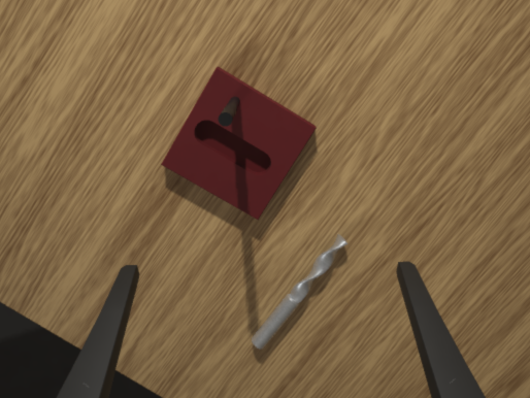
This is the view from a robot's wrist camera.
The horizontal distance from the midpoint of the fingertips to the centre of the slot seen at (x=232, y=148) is 2.4 cm.
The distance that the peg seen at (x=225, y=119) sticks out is 7.0 cm.
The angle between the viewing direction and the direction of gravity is 17°.
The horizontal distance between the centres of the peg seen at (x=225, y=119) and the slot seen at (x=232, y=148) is 2.6 cm.
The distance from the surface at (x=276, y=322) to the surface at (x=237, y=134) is 11.9 cm.
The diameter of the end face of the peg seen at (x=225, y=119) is 0.6 cm.
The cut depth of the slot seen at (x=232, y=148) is 0.7 cm.
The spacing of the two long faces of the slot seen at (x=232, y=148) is 1.4 cm.
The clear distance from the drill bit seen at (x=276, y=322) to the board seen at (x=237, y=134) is 4.4 cm.
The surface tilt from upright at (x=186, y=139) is 90°.
